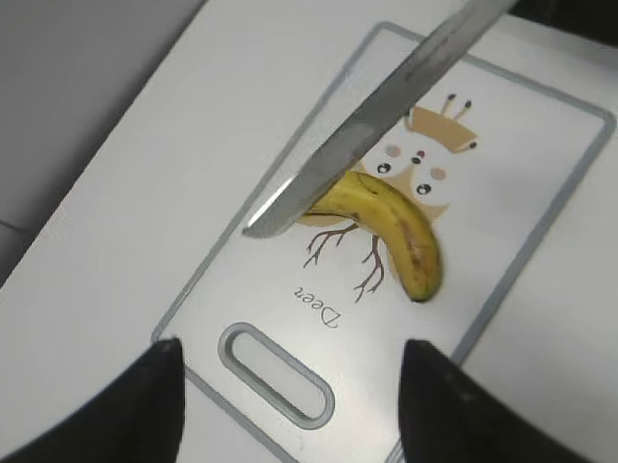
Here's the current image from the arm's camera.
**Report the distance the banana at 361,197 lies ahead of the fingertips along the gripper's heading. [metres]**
Approx. 0.285m.

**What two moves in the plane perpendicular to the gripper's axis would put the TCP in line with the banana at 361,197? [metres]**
Right 0.058m; down 0.037m.

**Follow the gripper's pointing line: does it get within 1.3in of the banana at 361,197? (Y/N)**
N

